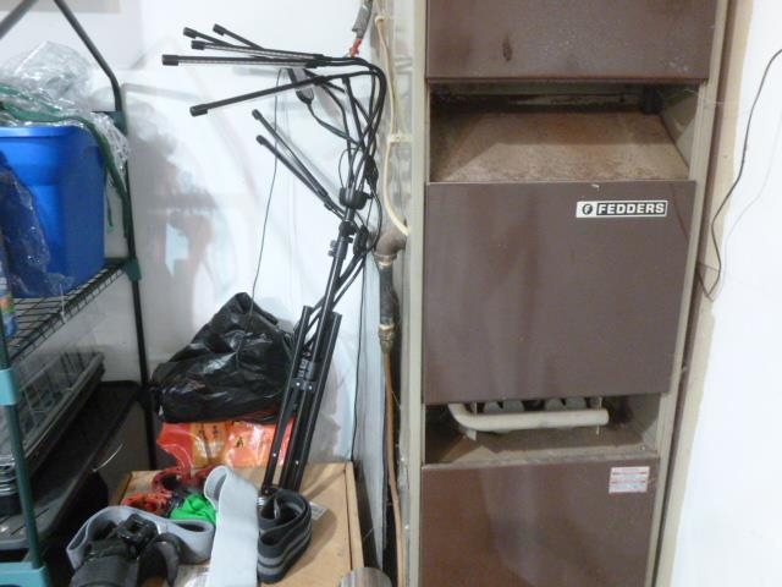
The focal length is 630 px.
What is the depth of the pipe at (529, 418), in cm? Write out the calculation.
Opposite edges: (452, 417), (608, 422)
Physical size ≈ 28.2 cm
Apparent size = √((608 − 452)² + (422 − 417)²) = 156 px
Depth = focal length × physical size ÷ apparent size = 630 × 28.2 ÷ 156 = 113.9 cm
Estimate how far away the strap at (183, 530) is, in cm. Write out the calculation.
Opposite edges: (69, 541), (214, 536)
Physical size ≈ 23.3 cm
Apparent size = √((214 − 69)² + (541 − 536)²) = 145 px
Depth = focal length × physical size ÷ apparent size = 630 × 23.3 ÷ 145 = 101.2 cm
